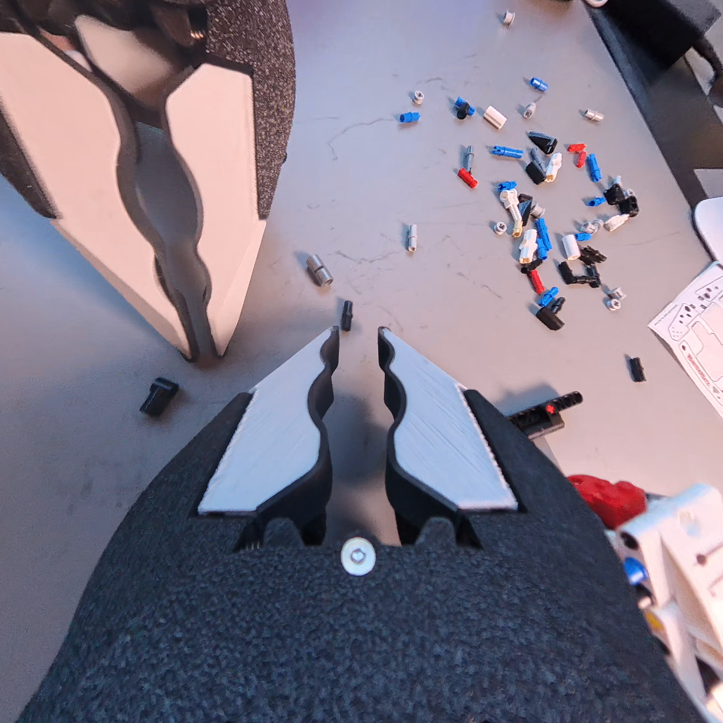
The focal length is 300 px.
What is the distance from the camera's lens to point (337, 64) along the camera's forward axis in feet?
0.696

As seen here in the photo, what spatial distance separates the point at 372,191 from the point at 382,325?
3.54 inches

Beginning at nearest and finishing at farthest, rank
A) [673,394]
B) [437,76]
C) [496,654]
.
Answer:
[496,654] < [673,394] < [437,76]

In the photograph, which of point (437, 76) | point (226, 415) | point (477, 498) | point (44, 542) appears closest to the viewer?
point (477, 498)

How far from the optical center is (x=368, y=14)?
0.764 feet

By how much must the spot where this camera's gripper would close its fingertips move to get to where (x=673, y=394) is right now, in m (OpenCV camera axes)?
(0.208, 0.036, 0.050)

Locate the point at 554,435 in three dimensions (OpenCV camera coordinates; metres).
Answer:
(0.111, 0.043, 0.175)

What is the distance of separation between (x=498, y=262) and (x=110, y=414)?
226 mm

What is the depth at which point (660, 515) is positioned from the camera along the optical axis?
0.095 meters

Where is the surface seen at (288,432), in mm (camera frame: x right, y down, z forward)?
(-19, 19, 80)

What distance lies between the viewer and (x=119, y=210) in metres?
0.097

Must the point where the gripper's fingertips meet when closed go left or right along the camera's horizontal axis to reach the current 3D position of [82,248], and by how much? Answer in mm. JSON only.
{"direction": "left", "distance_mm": 92}

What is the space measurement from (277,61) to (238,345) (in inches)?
4.20

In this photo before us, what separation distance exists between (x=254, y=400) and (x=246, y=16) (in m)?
0.109

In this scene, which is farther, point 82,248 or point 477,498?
point 82,248

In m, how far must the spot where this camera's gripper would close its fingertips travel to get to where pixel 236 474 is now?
0.097

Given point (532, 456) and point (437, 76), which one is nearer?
point (532, 456)

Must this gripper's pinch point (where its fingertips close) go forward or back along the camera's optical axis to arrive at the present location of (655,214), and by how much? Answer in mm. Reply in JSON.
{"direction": "forward", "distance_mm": 95}

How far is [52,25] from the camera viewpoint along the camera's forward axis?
0.079 meters

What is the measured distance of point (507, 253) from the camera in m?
0.202

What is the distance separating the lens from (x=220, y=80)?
0.296ft

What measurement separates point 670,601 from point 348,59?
32.9 centimetres

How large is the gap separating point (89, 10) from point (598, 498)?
21.9 centimetres

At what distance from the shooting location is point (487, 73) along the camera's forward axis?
0.809 feet

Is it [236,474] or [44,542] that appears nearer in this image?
[236,474]

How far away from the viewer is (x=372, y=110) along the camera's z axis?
0.684ft

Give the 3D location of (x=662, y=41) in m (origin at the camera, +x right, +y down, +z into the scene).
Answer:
(0.309, -0.328, 0.311)
